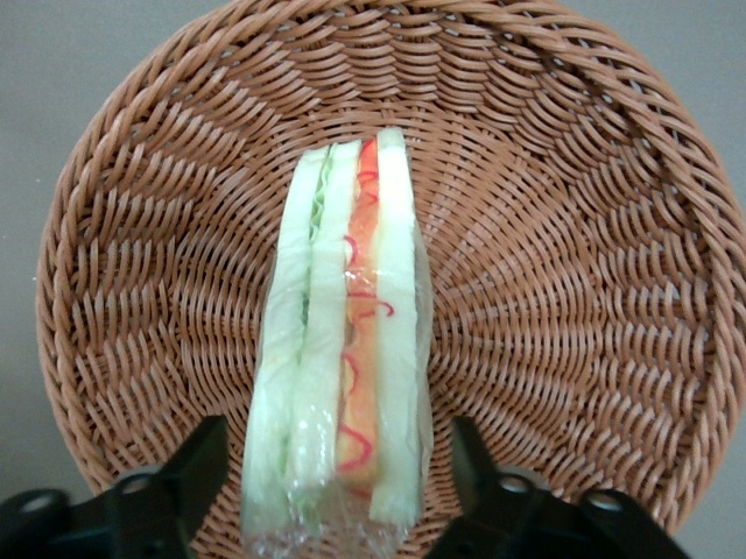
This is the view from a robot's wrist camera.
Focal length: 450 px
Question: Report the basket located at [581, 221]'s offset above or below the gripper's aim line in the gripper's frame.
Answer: It's 7.3 centimeters up.

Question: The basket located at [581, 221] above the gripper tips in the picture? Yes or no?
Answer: Yes.

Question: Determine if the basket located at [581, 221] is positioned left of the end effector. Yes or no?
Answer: No

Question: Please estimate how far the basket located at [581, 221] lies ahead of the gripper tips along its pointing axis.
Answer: 6.3 centimeters along the approach axis.

